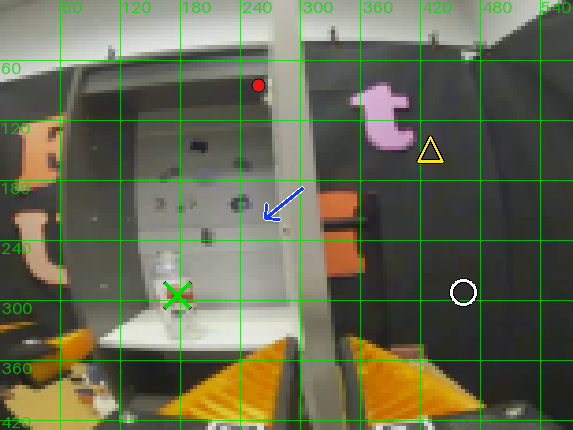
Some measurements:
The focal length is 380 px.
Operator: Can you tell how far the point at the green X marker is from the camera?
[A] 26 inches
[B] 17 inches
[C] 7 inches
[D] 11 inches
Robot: [A]
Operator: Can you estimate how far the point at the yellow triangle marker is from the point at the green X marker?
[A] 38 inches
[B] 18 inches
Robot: [A]
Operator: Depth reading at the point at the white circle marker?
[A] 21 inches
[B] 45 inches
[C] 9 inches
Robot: [B]
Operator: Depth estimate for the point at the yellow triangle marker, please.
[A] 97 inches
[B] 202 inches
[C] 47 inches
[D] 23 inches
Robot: [C]
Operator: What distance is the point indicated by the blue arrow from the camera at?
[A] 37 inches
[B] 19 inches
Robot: [A]
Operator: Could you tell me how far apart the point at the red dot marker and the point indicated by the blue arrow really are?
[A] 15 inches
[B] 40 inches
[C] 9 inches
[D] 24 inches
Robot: [A]
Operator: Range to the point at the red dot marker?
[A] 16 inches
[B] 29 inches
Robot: [B]
